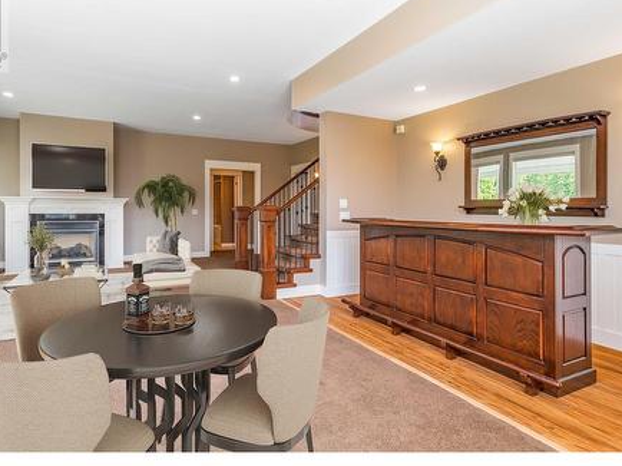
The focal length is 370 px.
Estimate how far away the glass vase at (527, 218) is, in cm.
285.0
